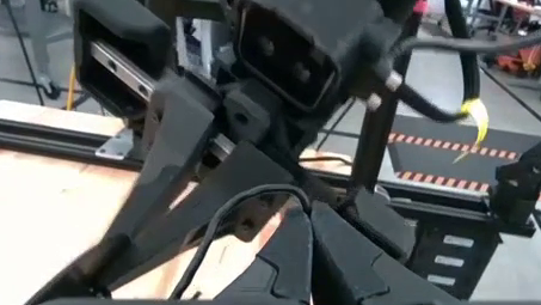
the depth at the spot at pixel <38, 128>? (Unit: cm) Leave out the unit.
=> 71.3
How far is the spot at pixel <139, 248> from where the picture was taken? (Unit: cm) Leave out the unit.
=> 13.6
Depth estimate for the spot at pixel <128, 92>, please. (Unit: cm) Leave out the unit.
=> 20.4
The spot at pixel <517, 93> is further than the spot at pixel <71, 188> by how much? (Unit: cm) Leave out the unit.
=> 319.6
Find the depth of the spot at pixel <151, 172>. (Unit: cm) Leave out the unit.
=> 15.1
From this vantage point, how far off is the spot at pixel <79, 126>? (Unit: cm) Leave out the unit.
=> 74.7
